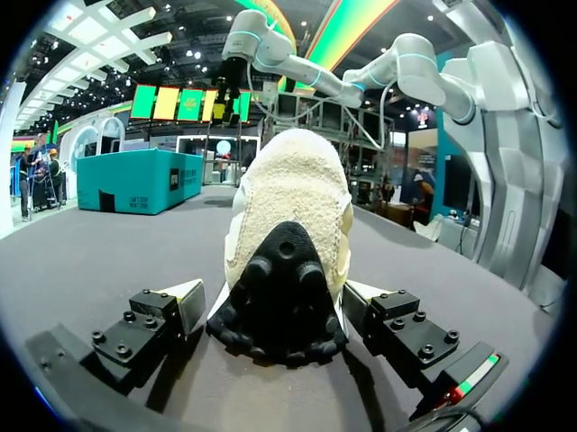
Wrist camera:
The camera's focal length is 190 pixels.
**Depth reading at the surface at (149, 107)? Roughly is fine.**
14 ft

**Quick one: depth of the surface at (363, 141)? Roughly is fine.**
7 ft

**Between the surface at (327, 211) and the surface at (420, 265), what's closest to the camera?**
The surface at (327, 211)

